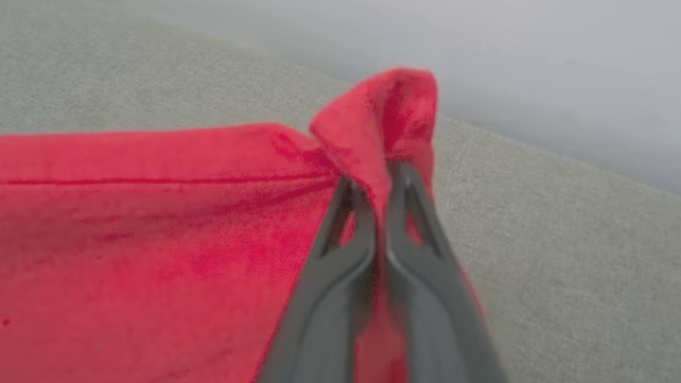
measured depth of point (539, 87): 49.9 centimetres
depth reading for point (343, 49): 58.7 centimetres
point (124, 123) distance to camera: 41.3 centimetres
